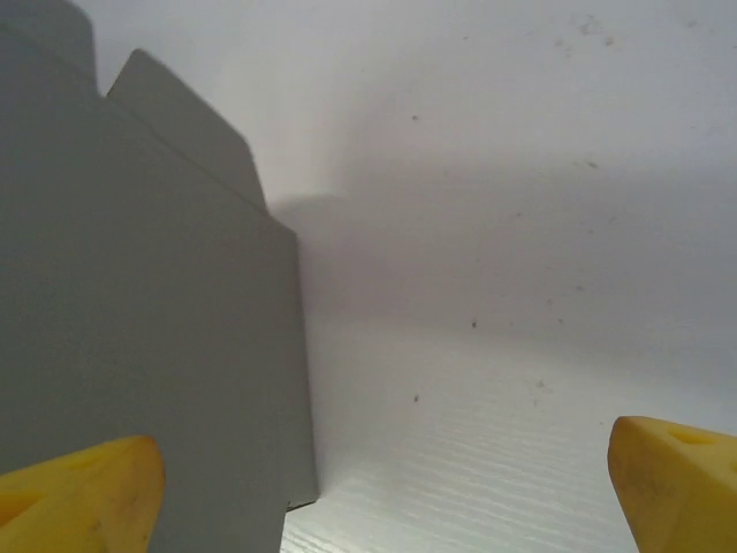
Point (610, 422) — depth? Roughly is fine.
19cm
Measure the straight-line distance from point (498, 96) to point (413, 281). Roughly is fine.
11cm
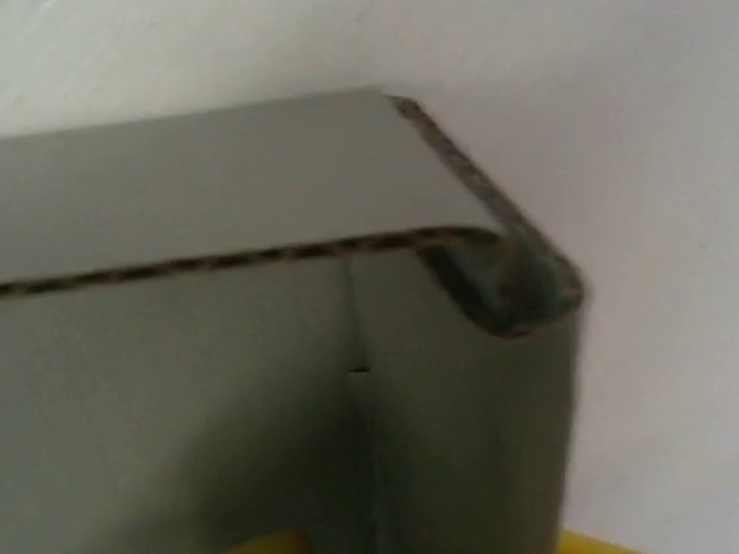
Point (576, 124) — depth? Roughly is fine.
8cm
Measure the straight-line distance from point (374, 91) to point (313, 411). Roughly is fine.
4cm
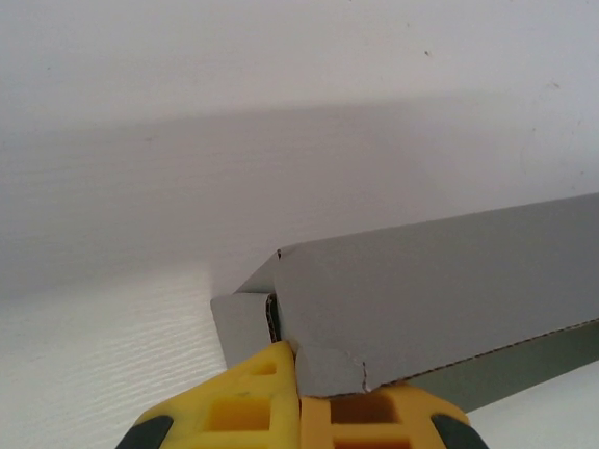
Point (138, 24) — depth? Roughly is fine.
18cm
Measure the straight-line distance from point (74, 115) to point (141, 33). Roughly is fine.
5cm
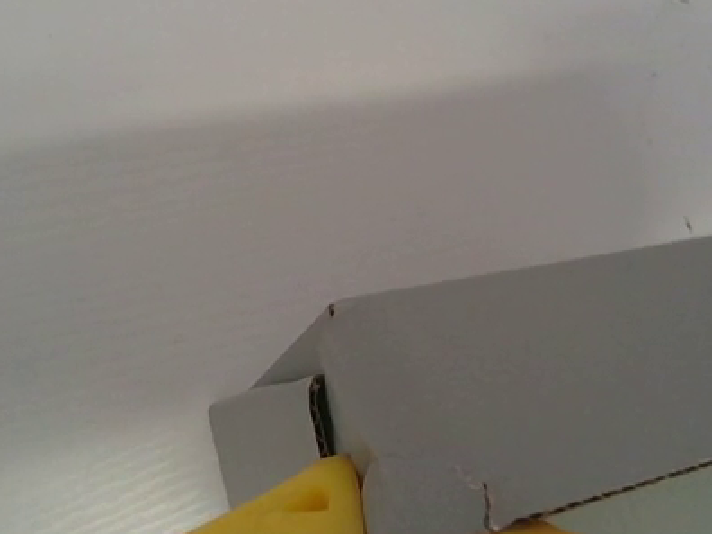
Point (295, 44) — depth? Roughly is fine.
22cm
Measure the straight-line distance from point (587, 430) to point (552, 355). Roughly is fine.
1cm
